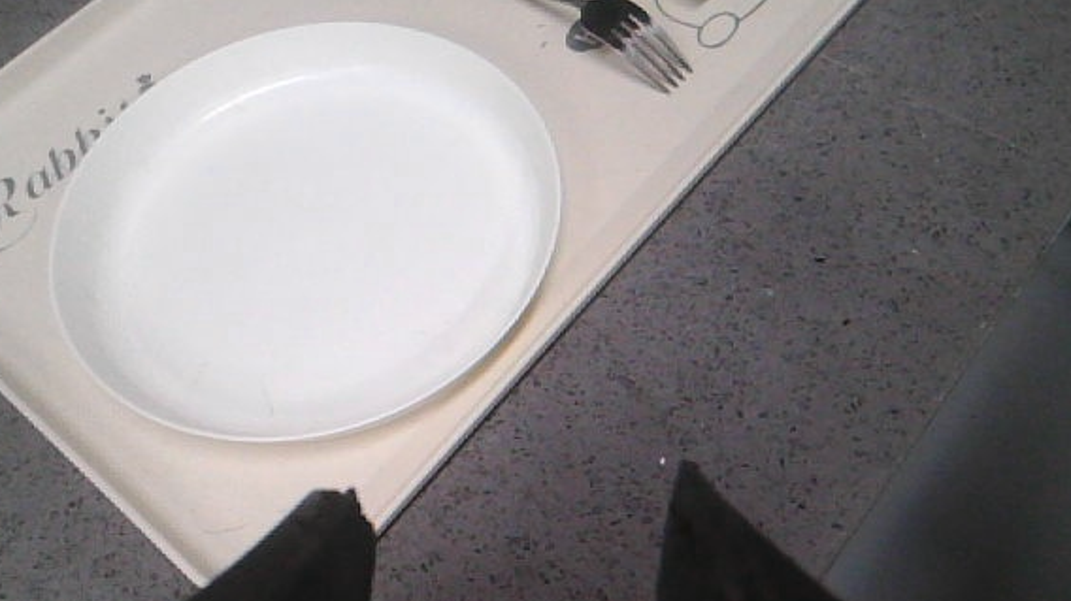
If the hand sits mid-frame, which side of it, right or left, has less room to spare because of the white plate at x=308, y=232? left
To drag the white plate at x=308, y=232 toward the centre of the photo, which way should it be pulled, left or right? right
